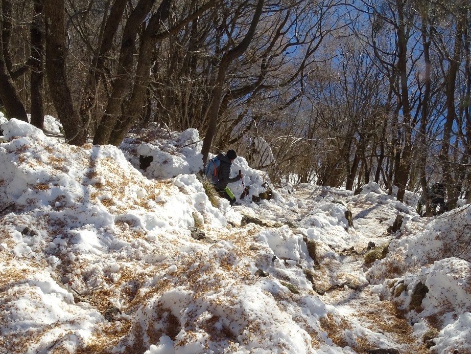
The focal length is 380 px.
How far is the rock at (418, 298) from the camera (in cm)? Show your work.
Opposite edges: (421, 281), (411, 309)
Physical size ≈ 33.1 cm
Size in pixels = √((421 − 411)² + (309 − 281)²) = 30 px
Depth = focal length × physical size ÷ size in pixels = 380 × 33.1 ÷ 30 = 419.3 cm
